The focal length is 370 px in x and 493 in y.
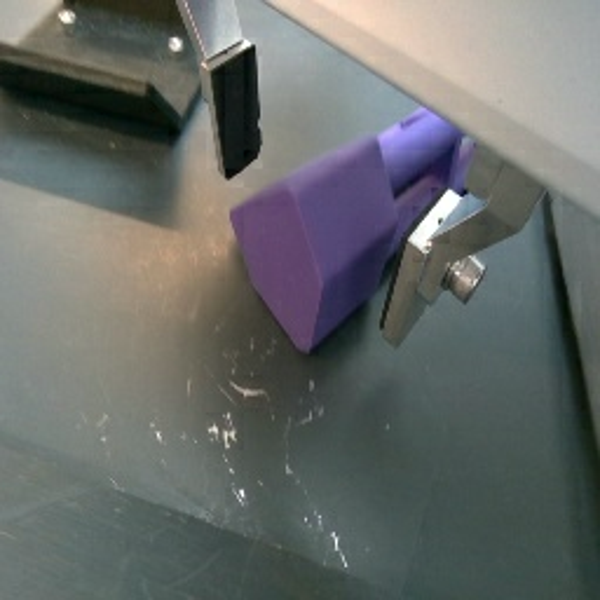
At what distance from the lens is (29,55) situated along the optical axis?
17.1 cm

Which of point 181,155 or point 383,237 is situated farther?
point 181,155

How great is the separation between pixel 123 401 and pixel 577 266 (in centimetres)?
20.2

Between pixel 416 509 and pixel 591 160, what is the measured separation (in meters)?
0.101

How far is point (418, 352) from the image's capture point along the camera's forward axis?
6.14 inches

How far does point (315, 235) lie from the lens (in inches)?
4.63

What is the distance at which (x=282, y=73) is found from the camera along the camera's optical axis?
24.4 centimetres

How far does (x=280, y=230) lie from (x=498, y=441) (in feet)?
0.340

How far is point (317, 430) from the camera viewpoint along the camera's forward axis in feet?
0.454

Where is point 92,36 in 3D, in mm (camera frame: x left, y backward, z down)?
(131, -236, -129)

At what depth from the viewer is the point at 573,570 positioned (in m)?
0.122

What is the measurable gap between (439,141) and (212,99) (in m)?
0.098

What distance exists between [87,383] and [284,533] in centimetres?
8.6

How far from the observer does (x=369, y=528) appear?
0.407 ft

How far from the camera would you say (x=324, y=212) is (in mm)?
119

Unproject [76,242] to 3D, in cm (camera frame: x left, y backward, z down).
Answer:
(10.2, -17.0, -2.0)

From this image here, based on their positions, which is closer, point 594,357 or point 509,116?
point 509,116

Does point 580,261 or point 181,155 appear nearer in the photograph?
point 580,261

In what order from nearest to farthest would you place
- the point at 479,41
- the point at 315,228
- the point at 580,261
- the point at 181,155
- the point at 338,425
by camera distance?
the point at 479,41
the point at 315,228
the point at 338,425
the point at 580,261
the point at 181,155

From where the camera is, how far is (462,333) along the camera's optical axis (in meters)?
0.161

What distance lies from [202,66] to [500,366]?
153mm

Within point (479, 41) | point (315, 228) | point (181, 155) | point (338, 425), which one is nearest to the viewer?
point (479, 41)

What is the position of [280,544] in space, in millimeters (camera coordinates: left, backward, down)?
(4, -120, 61)
